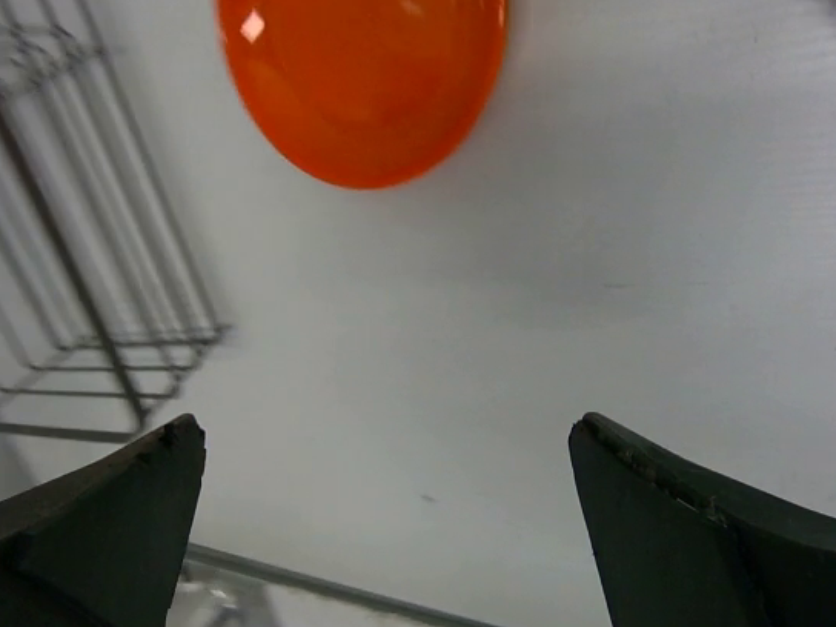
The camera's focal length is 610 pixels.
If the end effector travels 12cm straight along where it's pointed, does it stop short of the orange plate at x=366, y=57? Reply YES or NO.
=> YES
